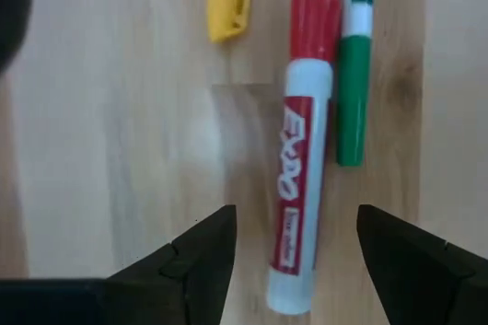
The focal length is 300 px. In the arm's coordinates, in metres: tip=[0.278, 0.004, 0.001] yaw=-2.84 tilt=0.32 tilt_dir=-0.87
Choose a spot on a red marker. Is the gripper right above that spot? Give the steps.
Red marker: at (300, 175)
Where the gripper would land: (300, 220)
Gap right in the image ≈ 0.000 m
Gap up in the image ≈ 0.017 m
Image right, in the arm's axes = (cos(yaw), sin(yaw)) = (cos(-2.84), sin(-2.84)) = (-0.955, -0.297)
Image up, in the arm's axes = (-sin(yaw), cos(yaw)) = (0.297, -0.955)
Move = gap right * image right + gap up * image up = 0.000 * (-0.955, -0.297) + 0.017 * (0.297, -0.955) = (0.005, -0.016) m
Goal = tip + move = (0.278, 0.004) + (0.005, -0.016) = (0.283, -0.012) m
Length of the move = sqrt(0.005^2 + (-0.016)^2) = 0.017 m
Lined up (within 0.02 m)? 0.017 < 0.02, so yes
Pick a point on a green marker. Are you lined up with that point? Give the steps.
Green marker: at (353, 87)
Where the gripper would land: (300, 220)
Gap right in the image ≈ 0.018 m
Gap up in the image ≈ 0.048 m
Image right, in the arm's axes = (cos(yaw), sin(yaw)) = (cos(-2.84), sin(-2.84)) = (-0.955, -0.297)
Image up, in the arm's axes = (-sin(yaw), cos(yaw)) = (0.297, -0.955)
Move = gap right * image right + gap up * image up = 0.018 * (-0.955, -0.297) + 0.048 * (0.297, -0.955) = (-0.003, -0.051) m
Goal = tip + move = (0.278, 0.004) + (-0.003, -0.051) = (0.275, -0.047) m
Length of the move = sqrt((-0.003)^2 + (-0.051)^2) = 0.051 m
Lined up (within 0.02 m)? 0.051 >= 0.02, so no
